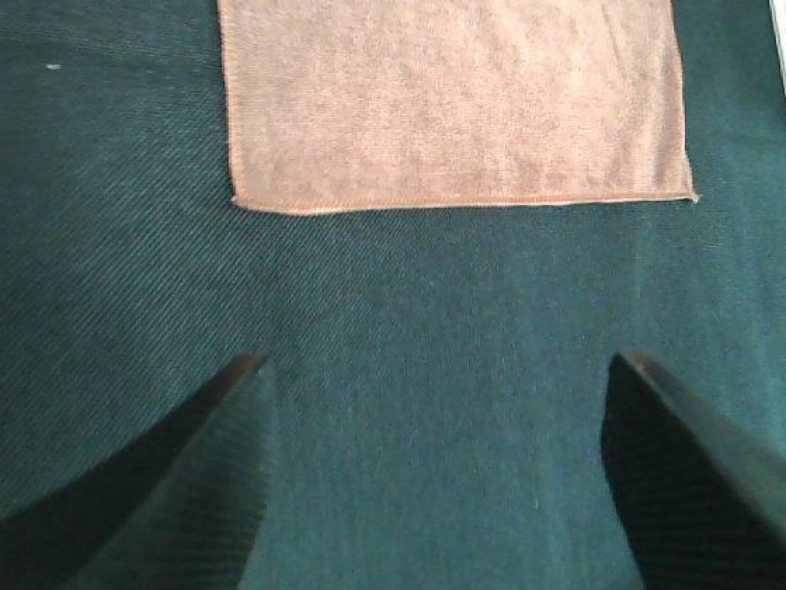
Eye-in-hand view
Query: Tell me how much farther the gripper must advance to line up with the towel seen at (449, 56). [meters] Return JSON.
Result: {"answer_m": 0.257}
